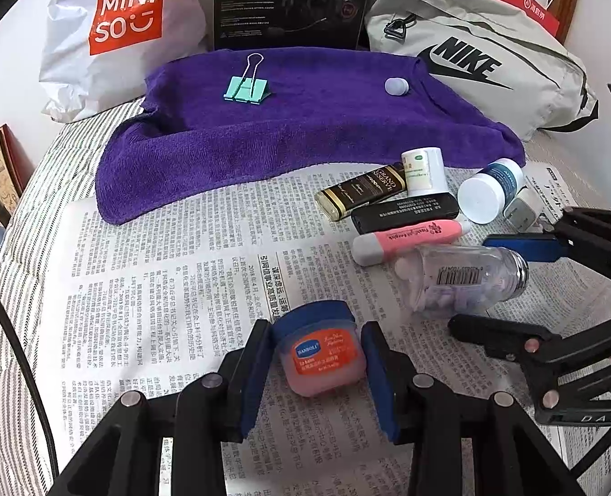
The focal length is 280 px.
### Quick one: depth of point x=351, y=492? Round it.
Judging by eye, point x=351, y=492 is 0.08 metres from the camera.

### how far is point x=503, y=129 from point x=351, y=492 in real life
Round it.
distance from point x=351, y=492 to point x=503, y=129 is roughly 0.32 metres

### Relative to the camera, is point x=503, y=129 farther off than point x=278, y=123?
yes

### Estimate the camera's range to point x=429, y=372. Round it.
The depth of point x=429, y=372 is 0.11 metres.

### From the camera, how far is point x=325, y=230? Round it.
The range from the camera to point x=325, y=230 is 0.16 metres.

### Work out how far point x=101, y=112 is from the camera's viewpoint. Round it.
Point x=101, y=112 sits 0.25 metres from the camera.

